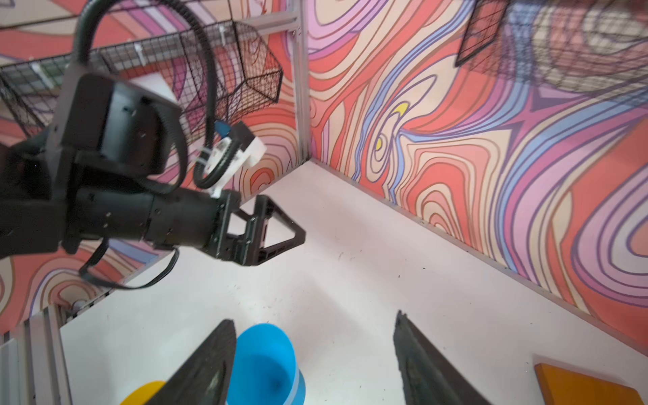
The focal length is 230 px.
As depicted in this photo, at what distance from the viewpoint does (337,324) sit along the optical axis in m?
0.429

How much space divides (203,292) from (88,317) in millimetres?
224

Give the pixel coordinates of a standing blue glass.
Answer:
[262, 365]

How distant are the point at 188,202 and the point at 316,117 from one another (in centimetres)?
58.2

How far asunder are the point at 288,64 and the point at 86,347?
28.95 inches

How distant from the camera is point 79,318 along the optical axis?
1.497 feet

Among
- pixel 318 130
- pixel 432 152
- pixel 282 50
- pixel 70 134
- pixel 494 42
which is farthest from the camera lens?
pixel 318 130

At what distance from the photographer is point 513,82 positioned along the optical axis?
1.227 feet

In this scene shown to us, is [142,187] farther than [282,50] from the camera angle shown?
No

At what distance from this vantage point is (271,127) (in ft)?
2.258

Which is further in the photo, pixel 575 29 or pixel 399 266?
pixel 399 266

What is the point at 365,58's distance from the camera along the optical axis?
527 millimetres

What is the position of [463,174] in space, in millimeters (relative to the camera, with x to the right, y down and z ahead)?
(333, -57, 494)

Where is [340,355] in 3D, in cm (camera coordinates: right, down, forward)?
(5.1, 25.0, 39.5)

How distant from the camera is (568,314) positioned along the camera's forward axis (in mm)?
428

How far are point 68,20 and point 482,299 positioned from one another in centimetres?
83.0

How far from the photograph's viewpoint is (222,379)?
81mm

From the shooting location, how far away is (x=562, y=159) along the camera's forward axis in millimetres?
375
